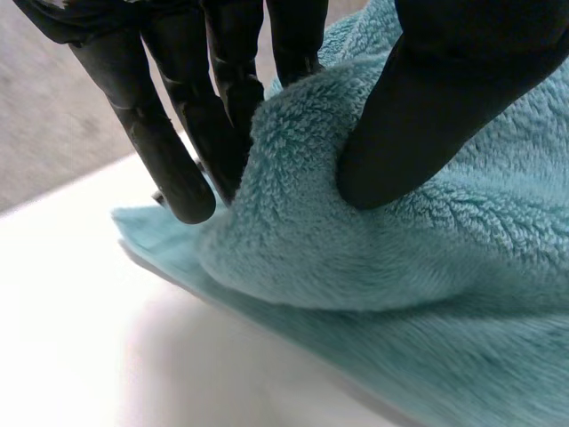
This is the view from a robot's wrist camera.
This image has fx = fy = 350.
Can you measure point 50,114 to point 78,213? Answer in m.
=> approx 0.188 m
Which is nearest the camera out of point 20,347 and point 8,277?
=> Looks like point 20,347.
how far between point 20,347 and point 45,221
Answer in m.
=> My estimate is 0.228 m.
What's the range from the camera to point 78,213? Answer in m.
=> It's 0.484 m away.
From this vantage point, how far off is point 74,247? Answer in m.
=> The camera is 0.417 m from point 74,247.
